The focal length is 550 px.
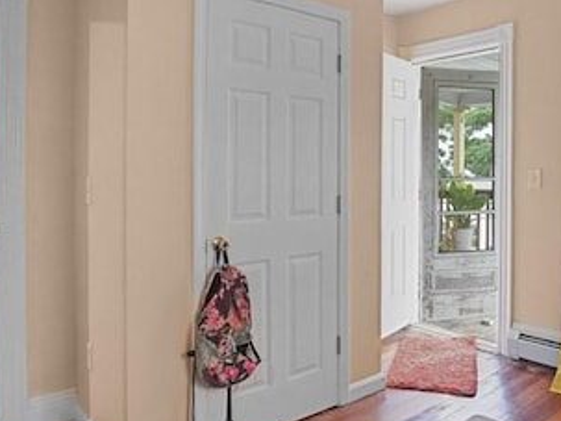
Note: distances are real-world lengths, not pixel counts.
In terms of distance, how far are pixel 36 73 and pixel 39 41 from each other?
0.16m

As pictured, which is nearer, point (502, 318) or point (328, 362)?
point (328, 362)

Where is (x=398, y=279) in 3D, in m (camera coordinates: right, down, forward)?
(0.93, 0.53, 4.23)

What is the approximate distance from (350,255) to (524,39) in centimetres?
185

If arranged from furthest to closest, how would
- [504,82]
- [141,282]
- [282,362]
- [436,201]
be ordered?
[436,201]
[504,82]
[282,362]
[141,282]

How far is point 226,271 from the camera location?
2.48 meters

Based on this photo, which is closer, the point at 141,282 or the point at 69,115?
the point at 141,282

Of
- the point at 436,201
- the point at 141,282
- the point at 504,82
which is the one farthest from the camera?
the point at 436,201

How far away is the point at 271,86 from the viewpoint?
2.67 meters

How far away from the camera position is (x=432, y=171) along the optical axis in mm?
5108

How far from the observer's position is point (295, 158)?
2780 millimetres

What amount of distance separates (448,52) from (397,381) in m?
2.32

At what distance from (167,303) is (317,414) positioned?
107 centimetres

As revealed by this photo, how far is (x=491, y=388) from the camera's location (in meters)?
3.14

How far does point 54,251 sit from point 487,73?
4.44 metres

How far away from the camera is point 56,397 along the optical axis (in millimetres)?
2893

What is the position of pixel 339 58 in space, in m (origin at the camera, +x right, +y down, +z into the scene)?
(0.33, -0.82, 2.91)

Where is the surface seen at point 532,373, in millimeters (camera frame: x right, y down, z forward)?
(1576, 1014, 3335)

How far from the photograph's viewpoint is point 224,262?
101 inches

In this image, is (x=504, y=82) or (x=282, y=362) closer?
(x=282, y=362)

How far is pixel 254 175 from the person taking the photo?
265 centimetres

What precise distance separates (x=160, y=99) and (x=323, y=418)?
1786 millimetres

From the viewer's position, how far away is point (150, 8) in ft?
7.57
